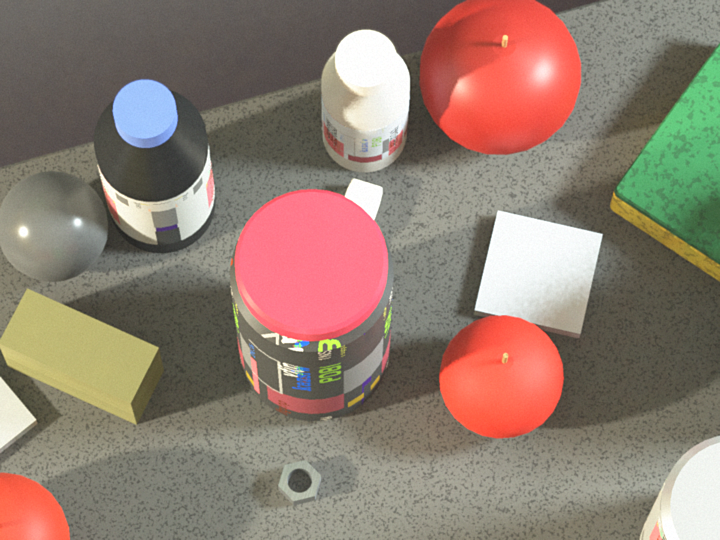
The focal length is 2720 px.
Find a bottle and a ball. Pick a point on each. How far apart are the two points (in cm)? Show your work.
Bottle: pixel (364, 103), depth ≈ 135.3 cm
Ball: pixel (52, 226), depth ≈ 136.3 cm
Offset across the image ≈ 16.8 cm
Depth offset = 136.3 - 135.3 = 1.0 cm
Straight-line distance = sqrt(offset across the image^2 + depth offset^2) = sqrt(16.8^2 + 1.0^2) = 16.8 cm
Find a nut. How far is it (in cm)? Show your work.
Pixel: (295, 469)
Edge pixels: (278, 488), (320, 477)
Size in the image = sqrt((320 - 278)^2 + (488 - 477)^2) = 43 px
True size ≈ 2.2 cm
Distance = focal length * true size / size in the image = 2720 * 2.2 / 43 = 139.2 cm
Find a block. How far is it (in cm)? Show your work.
Pixel: (82, 356)
Edge pixels: (9, 323), (154, 389)
Size in the image = sqrt((154 - 9)^2 + (389 - 323)^2) = 159 px
True size ≈ 8.1 cm
Distance = focal length * true size / size in the image = 2720 * 8.1 / 159 = 138.6 cm
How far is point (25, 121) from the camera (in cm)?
204.4
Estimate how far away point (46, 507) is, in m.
1.323
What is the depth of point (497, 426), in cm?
134.8
